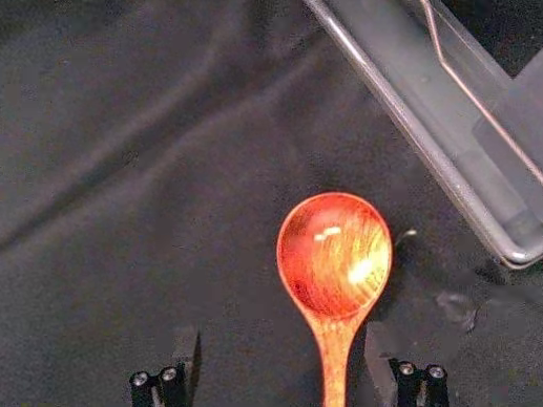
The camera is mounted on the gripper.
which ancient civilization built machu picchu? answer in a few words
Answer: the inca
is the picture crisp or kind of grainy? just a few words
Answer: kind of grainy and soft
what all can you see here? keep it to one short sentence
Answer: a reddish wooden spoon, part of a grey tray or bin with a thin metal wire, dark cloth, and the tips of a gripper.
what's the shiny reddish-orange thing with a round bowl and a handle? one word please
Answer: spoon
Could you estimate how far the spoon seen at column 337, row 263 is from the camera?
Answer: Approximately 24.1 centimeters
Find out if the spot at pixel column 271, row 275 is farther than 12 centimeters from the camera
Return a boolean.
Answer: True
